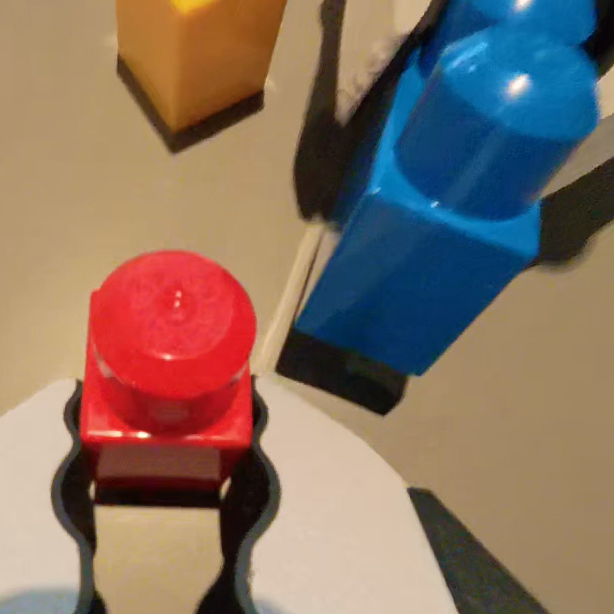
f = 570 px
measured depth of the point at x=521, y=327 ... 0.176 m
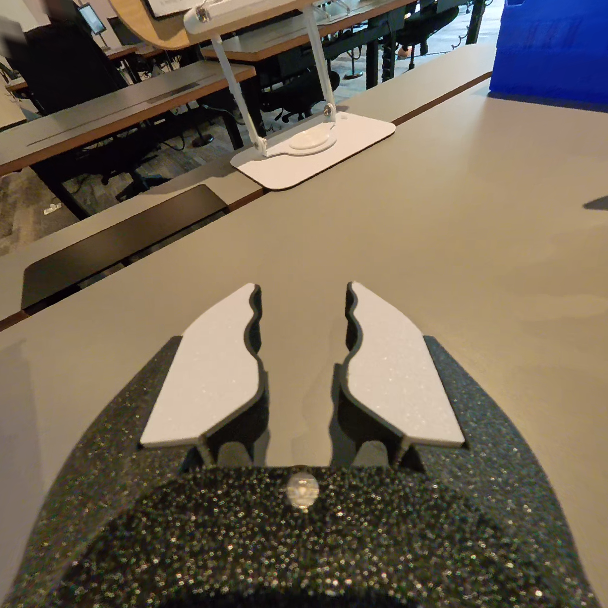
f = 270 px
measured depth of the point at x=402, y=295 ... 0.213 m
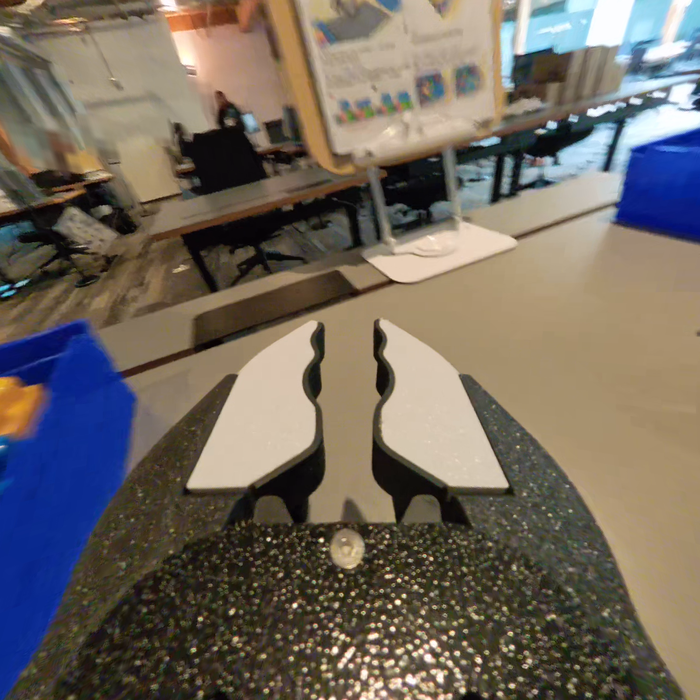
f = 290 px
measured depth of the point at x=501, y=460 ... 0.069 m
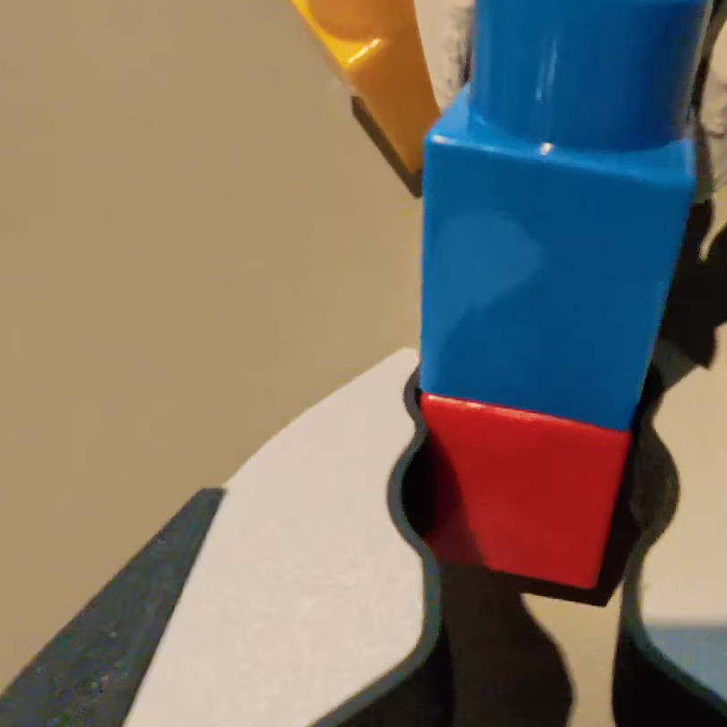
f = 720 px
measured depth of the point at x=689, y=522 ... 0.080 m
